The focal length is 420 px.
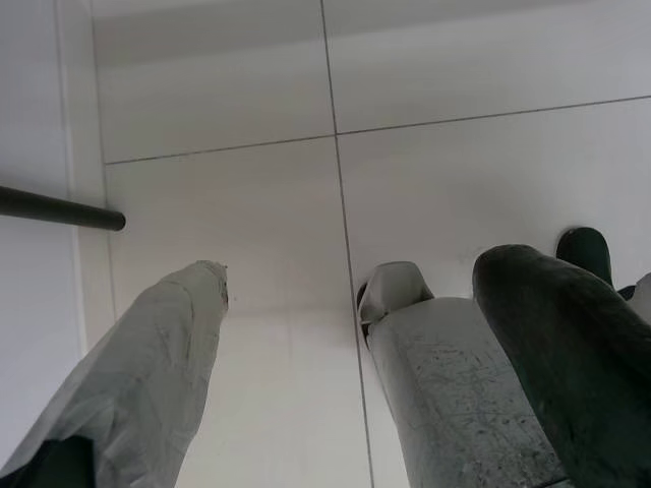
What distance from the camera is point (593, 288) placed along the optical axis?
0.071m

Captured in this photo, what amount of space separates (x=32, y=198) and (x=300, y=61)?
15.41 inches

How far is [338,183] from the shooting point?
0.601 meters

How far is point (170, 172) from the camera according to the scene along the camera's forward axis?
615mm

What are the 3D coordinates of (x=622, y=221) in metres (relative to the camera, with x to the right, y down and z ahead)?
(0.402, -0.027, 0.580)

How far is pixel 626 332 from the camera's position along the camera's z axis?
0.201 feet

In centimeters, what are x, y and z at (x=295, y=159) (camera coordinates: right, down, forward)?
(-5.4, -11.9, 60.6)

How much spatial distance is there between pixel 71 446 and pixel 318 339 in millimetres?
546

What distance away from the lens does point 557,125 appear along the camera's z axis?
0.589m

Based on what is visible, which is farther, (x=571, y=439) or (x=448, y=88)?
(x=448, y=88)

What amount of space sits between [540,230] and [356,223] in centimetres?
25.7

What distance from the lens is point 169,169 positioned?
24.24 inches

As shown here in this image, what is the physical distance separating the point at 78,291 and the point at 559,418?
64.3 cm

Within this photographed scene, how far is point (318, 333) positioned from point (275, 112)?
328 millimetres

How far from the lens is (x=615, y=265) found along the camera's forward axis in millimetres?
577

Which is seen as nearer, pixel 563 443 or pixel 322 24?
pixel 563 443

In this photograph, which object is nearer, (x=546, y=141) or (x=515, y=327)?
(x=515, y=327)

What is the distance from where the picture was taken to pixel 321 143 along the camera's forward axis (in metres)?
0.604

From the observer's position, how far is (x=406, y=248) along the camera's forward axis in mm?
592

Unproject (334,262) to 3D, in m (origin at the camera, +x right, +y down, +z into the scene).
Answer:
(0.002, 0.031, 0.598)

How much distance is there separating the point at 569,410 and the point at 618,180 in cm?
63.6
